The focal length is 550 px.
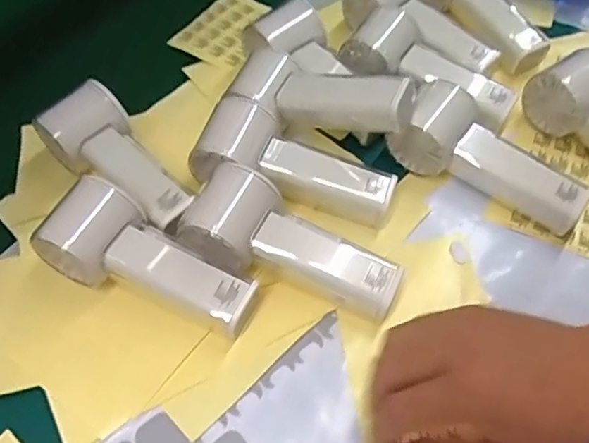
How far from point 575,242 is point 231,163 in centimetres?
25.9

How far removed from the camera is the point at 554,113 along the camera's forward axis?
18.00 inches

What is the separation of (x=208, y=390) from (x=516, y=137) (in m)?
0.332

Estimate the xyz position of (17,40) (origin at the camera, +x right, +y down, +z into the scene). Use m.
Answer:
(-0.676, -0.442, 1.350)

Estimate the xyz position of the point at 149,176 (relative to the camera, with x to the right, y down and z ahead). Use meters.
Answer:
(-0.107, -0.033, 0.410)

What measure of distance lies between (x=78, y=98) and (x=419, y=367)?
0.324 metres

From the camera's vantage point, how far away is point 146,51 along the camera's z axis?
166.7 centimetres

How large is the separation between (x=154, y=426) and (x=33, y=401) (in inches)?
3.15

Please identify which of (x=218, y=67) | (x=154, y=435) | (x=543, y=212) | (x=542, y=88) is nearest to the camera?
(x=154, y=435)

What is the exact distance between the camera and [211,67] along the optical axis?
1.709ft

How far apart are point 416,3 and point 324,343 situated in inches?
12.64

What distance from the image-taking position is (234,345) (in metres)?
0.369

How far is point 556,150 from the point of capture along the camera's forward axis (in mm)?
459

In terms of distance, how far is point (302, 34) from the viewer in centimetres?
47.5

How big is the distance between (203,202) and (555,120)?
0.985 feet

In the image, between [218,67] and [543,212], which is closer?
[543,212]

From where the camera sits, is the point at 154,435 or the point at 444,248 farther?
the point at 444,248

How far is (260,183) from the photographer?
0.378 m

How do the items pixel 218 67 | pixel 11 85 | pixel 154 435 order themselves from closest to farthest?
pixel 154 435 < pixel 218 67 < pixel 11 85

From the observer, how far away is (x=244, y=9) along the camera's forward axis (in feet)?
1.849

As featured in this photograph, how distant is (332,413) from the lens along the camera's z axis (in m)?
0.344

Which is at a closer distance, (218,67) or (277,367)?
(277,367)

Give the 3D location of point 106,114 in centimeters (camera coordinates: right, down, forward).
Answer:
(-14.7, -8.4, 43.2)
